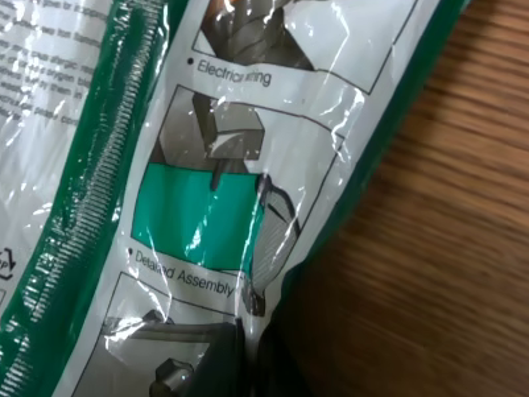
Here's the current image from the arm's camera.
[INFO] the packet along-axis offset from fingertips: 0.8 in
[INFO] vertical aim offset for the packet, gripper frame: 1.9 in up
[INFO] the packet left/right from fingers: 0.8 in left
